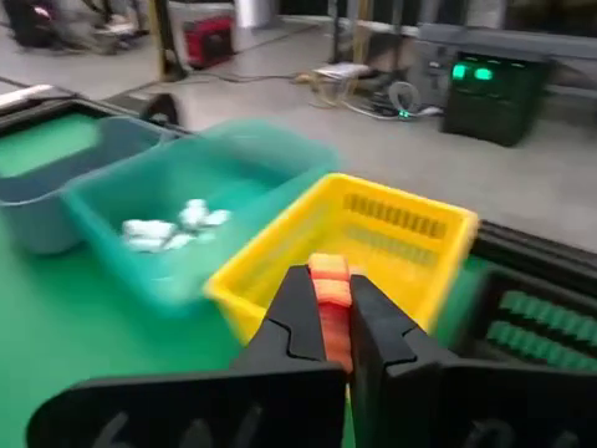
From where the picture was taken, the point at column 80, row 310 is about 298 millimeters away.
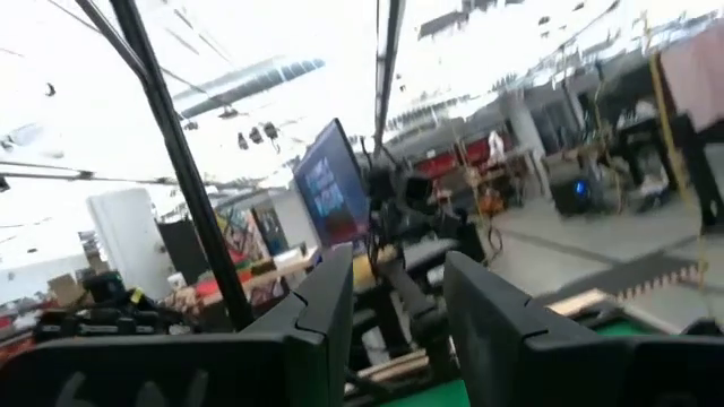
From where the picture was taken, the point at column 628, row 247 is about 3003 millimeters away.
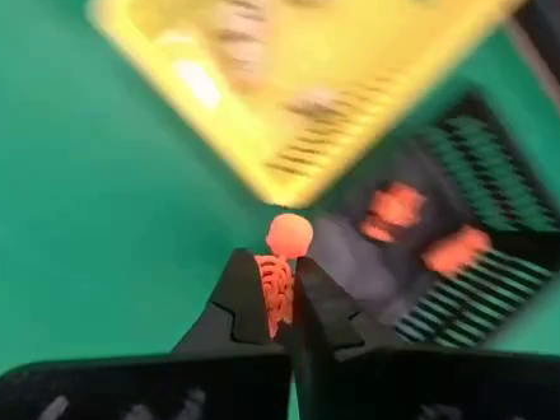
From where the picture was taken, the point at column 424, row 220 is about 253 millimeters away.
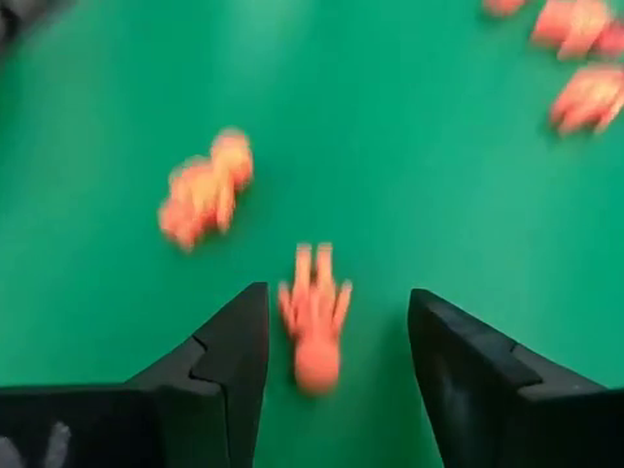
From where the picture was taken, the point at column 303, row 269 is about 123 millimeters away.
